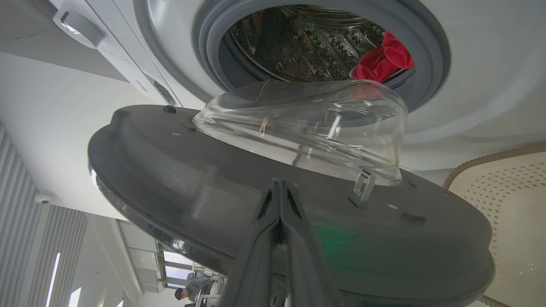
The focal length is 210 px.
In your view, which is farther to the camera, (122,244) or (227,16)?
(122,244)

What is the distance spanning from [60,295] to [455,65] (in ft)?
11.565

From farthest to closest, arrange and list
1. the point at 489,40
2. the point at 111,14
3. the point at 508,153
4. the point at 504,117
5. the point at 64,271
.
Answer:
1. the point at 64,271
2. the point at 508,153
3. the point at 504,117
4. the point at 111,14
5. the point at 489,40

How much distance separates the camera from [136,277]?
3.473 m

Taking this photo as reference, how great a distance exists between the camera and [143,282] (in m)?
3.650

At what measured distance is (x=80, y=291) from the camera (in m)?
2.369

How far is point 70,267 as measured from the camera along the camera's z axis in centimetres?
218.1

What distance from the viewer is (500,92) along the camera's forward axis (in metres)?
0.239

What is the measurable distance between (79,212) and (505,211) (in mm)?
3175

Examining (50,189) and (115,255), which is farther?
(115,255)

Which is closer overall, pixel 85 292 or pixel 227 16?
pixel 227 16

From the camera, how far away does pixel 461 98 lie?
0.270m

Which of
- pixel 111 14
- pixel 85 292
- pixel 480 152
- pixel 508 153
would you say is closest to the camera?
pixel 111 14

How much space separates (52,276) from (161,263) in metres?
1.763

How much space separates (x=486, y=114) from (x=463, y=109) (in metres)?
0.031

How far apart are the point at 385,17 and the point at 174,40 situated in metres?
0.243

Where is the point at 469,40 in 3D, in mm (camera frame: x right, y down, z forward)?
(181, -106, 183)

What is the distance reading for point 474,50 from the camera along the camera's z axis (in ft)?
0.633

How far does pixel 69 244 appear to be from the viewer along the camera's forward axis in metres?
2.132

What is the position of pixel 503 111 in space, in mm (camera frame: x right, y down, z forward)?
(307, -57, 264)

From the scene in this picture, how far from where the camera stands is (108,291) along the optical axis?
9.377ft

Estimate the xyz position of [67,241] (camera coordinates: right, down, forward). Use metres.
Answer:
(-2.178, 0.925, 2.101)

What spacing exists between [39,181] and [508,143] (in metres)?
2.628
